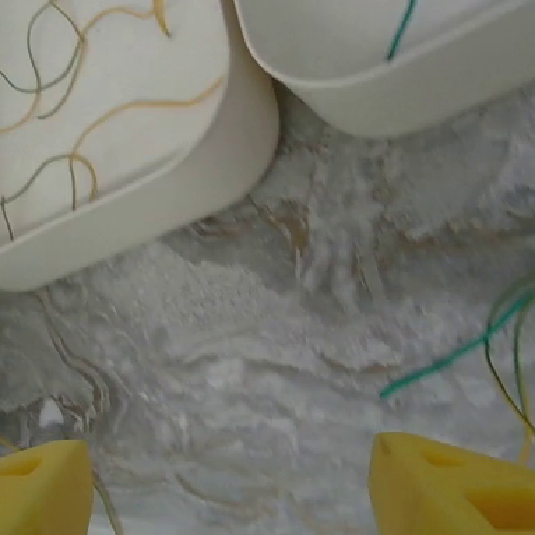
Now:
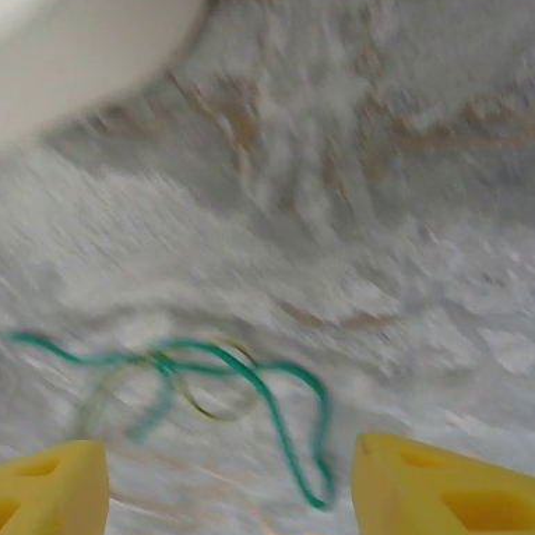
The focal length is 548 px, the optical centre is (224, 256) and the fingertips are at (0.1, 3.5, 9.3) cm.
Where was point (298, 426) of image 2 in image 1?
[330, 443]
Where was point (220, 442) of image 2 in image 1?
[274, 454]
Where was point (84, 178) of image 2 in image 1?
[187, 265]
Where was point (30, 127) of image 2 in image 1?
[153, 230]
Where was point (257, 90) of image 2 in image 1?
[308, 209]
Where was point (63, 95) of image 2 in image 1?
[179, 211]
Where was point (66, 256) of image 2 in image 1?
[171, 319]
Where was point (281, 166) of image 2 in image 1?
[322, 261]
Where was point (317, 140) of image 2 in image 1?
[347, 244]
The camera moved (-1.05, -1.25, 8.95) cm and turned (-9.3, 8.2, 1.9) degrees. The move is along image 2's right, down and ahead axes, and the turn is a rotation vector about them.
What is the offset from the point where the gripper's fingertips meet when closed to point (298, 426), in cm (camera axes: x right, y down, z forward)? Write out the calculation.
Same point in image 1: (330, 443)
Lens distortion: small
Corrected for the turn = (330, 443) rotated by (9.3, -8.2, -1.9) degrees = (252, 344)
Disparity in y = 344 - 426 = -82 px
Pixels from centre = 344 - 256 = 88 px
Depth = (focal length * move down - pixels from centre * move ahead) / disparity = (548 * (-1.25) - 88 * 8.95) / (-82) = (-685 - 787.6) / (-82) = -1472.6 / (-82) = 18.0 cm
Right of the camera = (x - centre x) * depth / focal length = (298 - 224) * 18.0 / 548 = 2.4 cm
Down from the camera = (y - centre y) * depth / focal length = (426 - 256) * 18.0 / 548 = 5.6 cm
Offset = (right, down, depth) - fingertips = (2.4, 5.6, 18.0) - (0.1, 3.5, 9.3) = (2.3, 2.1, 8.7) cm
Would the fingertips close on that exact spot? no
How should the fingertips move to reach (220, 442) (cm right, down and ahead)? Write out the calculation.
Same point in image 1: (274, 454)
Lens distortion: small
Corrected for the turn = (274, 454) rotated by (9.3, -8.2, -1.9) degrees = (200, 357)
Disparity in y = 357 - 442 = -85 px
Pixels from centre = 357 - 256 = 101 px
Depth = (focal length * move down - pixels from centre * move ahead) / disparity = (548 * (-1.25) - 101 * 8.95) / (-85) = (-685 - 903.95) / (-85) = -1588.95 / (-85) = 18.7 cm
Right of the camera = (x - centre x) * depth / focal length = (220 - 224) * 18.7 / 548 = -0.1 cm
Down from the camera = (y - centre y) * depth / focal length = (442 - 256) * 18.7 / 548 = 6.3 cm
Offset = (right, down, depth) - fingertips = (-0.1, 6.3, 18.7) - (0.1, 3.5, 9.3) = (-0.2, 2.8, 9.4) cm
Would the fingertips close on that exact spot? no
